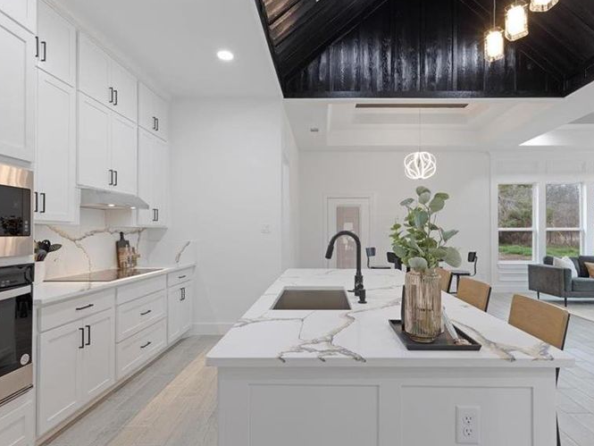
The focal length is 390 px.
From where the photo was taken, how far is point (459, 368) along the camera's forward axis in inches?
46.5

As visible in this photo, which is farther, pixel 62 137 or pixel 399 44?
pixel 399 44

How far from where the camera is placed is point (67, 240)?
354 centimetres

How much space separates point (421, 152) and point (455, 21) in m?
2.53

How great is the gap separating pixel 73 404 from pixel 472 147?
748 centimetres

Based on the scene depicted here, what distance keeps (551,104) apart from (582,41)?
0.99 meters

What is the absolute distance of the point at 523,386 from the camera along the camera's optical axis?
1160mm

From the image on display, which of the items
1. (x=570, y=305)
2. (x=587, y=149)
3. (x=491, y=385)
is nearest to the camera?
(x=491, y=385)

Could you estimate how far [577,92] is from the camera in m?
4.43

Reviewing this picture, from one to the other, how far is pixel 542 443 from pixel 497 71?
188 inches

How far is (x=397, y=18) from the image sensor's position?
15.8ft

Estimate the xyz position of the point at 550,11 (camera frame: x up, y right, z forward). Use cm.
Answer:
(227, 272, 400)

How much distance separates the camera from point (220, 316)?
4.71 metres

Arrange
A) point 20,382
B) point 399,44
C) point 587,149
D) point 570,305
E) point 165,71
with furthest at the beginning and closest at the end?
point 587,149
point 570,305
point 399,44
point 165,71
point 20,382

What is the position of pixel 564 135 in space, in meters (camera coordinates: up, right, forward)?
(1.70, 5.18, 7.19)

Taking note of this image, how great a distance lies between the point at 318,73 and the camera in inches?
190

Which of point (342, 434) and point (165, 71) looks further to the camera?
point (165, 71)

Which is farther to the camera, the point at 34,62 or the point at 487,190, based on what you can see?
the point at 487,190

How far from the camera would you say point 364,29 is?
481 cm

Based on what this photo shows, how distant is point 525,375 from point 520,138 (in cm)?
688

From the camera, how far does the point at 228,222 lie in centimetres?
471

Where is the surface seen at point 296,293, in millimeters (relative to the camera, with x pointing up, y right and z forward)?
(-467, -2, 2548)

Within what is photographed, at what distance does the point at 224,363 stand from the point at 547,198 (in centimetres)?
879
